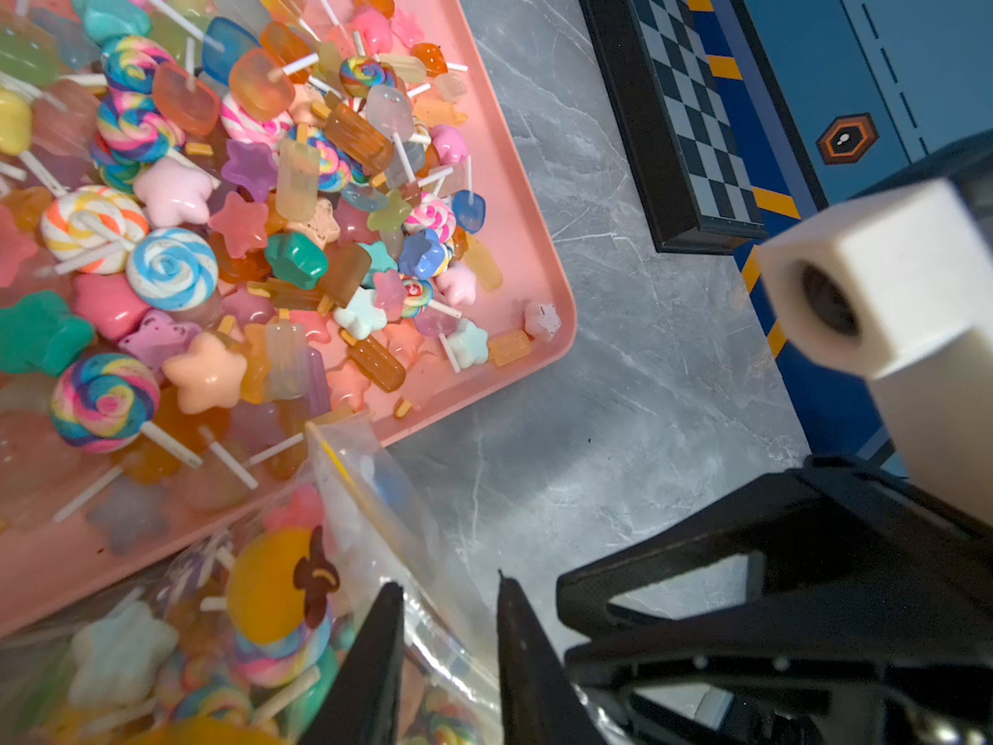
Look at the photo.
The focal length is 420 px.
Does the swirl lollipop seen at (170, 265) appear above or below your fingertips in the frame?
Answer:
The swirl lollipop seen at (170, 265) appears above the fingertips in the frame.
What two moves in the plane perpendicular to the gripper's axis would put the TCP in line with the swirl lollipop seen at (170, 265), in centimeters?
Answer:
It's 9.5 cm left and 5.3 cm up.
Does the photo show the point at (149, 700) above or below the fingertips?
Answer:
In the photo, the point at (149, 700) is below the fingertips.
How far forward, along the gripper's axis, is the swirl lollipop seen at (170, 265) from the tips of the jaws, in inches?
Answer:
Approximately 3.0 in.
